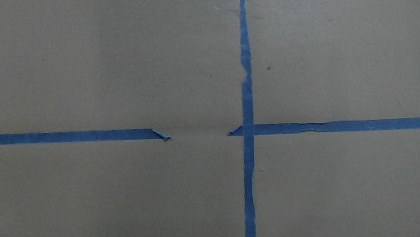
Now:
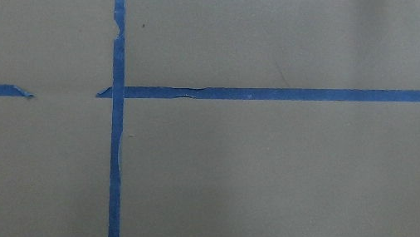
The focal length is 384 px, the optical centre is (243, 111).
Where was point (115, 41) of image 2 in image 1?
[243, 84]
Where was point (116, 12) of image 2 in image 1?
[243, 57]
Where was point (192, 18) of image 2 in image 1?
[313, 59]
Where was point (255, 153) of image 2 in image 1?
[381, 181]
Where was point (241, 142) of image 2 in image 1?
[367, 171]
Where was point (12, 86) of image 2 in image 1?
[150, 129]
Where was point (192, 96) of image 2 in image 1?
[318, 130]
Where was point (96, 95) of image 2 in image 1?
[228, 133]
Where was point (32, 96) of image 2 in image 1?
[169, 138]
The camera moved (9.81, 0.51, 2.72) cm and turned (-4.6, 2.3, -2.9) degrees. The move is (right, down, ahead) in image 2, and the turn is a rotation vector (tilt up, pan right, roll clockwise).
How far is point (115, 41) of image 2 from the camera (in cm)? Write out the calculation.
Same point in image 1: (243, 84)
Lens distortion: small
Without the rotation = (243, 84) rotated by (4.6, -2.3, 2.9) degrees = (230, 52)
Shift in x = 230 - 115 = 115 px
Pixels from centre = 230 - 243 = -13 px
Depth = (focal length * move right - pixels from centre * move ahead) / shift = (384 * 9.81 - (-13) * 2.72) / 115 = (3767.04 - (-35.36)) / 115 = 3802.4 / 115 = 33.1 cm
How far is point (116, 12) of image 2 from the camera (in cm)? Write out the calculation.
Same point in image 1: (243, 57)
Lens distortion: small
Without the rotation = (243, 57) rotated by (4.6, -2.3, 2.9) degrees = (231, 25)
Shift in x = 231 - 116 = 115 px
Pixels from centre = 231 - 243 = -12 px
Depth = (focal length * move right - pixels from centre * move ahead) / shift = (384 * 9.81 - (-12) * 2.72) / 115 = (3767.04 - (-32.64)) / 115 = 3799.68 / 115 = 33.0 cm
